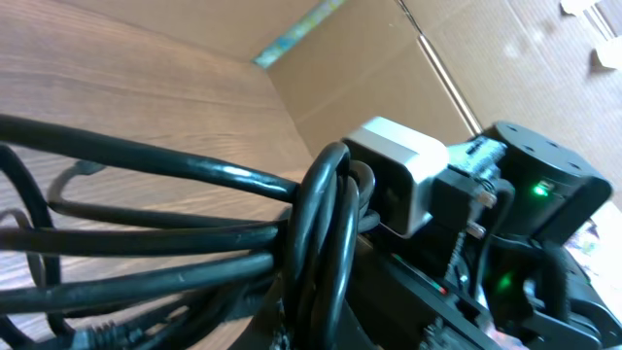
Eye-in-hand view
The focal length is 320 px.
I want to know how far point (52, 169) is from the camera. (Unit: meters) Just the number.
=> 0.382
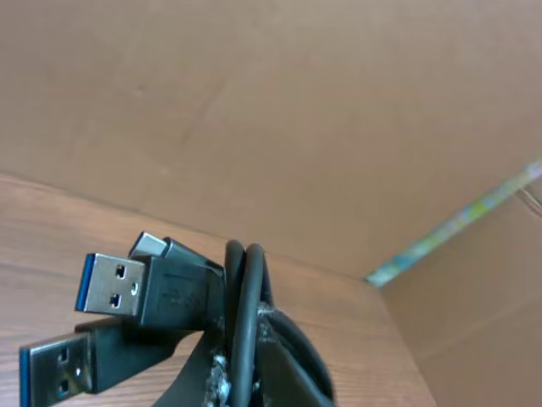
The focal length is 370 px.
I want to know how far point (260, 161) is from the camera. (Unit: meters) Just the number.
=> 0.651
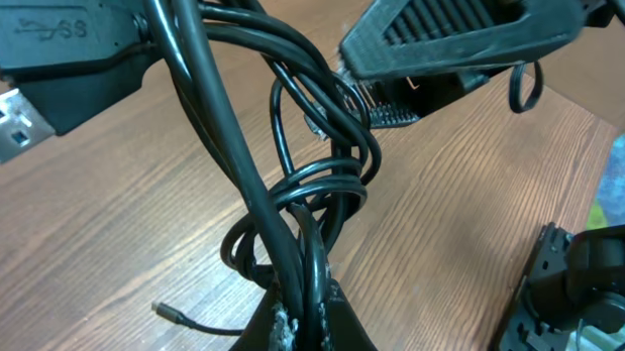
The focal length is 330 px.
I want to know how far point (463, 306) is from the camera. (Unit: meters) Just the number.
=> 0.428
